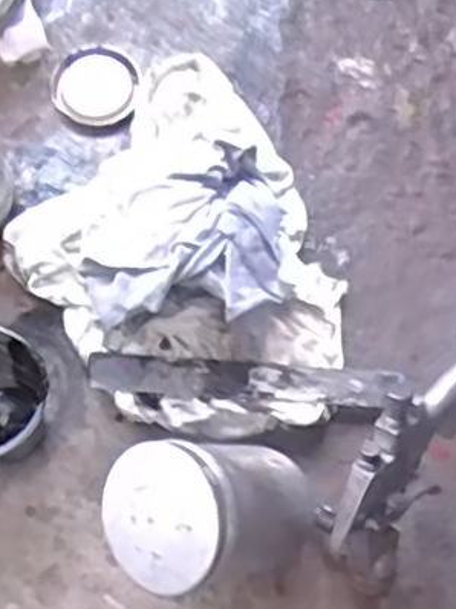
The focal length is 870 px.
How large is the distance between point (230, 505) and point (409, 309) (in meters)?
0.24

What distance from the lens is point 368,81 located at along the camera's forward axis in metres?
0.68

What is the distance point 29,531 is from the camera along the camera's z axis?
21.37 inches

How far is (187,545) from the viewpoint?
1.417 feet

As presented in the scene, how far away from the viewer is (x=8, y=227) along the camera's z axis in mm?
584

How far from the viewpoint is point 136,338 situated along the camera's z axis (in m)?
0.56

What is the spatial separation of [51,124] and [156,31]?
4.35 inches

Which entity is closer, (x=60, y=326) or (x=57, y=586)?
(x=57, y=586)

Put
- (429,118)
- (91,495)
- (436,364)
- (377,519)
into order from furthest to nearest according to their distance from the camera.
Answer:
(429,118) > (436,364) > (91,495) > (377,519)

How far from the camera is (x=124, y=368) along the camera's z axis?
56.0 cm

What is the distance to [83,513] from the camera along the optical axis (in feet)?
1.80

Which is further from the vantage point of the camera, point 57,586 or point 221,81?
point 221,81

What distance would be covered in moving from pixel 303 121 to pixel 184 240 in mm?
191

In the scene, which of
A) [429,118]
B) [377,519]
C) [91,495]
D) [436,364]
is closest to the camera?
[377,519]

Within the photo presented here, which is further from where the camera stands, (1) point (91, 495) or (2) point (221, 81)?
(2) point (221, 81)

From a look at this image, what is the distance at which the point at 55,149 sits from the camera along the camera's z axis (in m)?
0.64

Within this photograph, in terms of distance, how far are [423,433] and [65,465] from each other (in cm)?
22.7

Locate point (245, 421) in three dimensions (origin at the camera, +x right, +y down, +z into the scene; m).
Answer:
(0.011, 0.076, 0.561)

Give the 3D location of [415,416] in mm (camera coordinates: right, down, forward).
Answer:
(104, 63, 489)

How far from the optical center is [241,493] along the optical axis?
448mm

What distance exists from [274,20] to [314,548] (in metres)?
0.39

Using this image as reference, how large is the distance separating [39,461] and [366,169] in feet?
1.04

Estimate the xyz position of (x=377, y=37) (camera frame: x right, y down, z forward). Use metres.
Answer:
(0.113, -0.202, 0.693)
